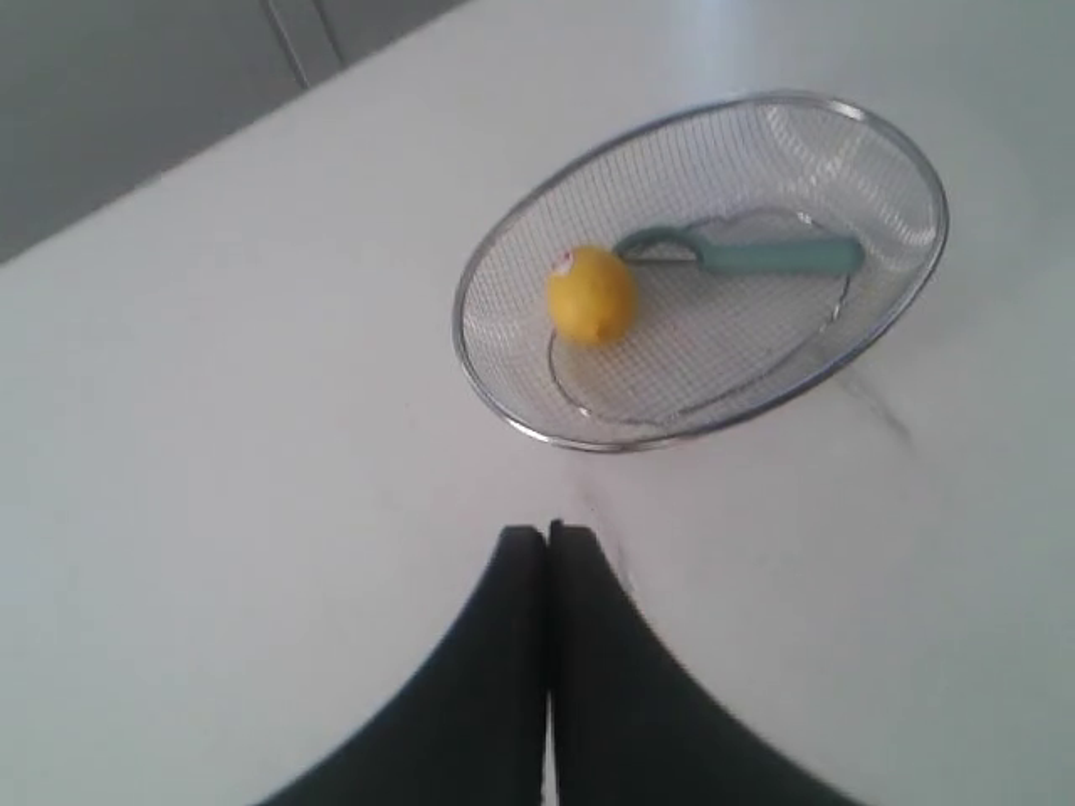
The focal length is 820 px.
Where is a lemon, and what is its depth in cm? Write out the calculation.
Position in the image: (592, 284)
Edge pixels: (592, 247), (592, 345)
Size in pixels = 345 - 247 = 98 px
Physical size ≈ 5.9 cm
Depth = focal length * physical size / size in pixels = 820 * 5.9 / 98 = 49.4 cm
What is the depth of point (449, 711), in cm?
7.3
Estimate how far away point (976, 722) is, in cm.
38.2
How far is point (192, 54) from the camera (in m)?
0.895
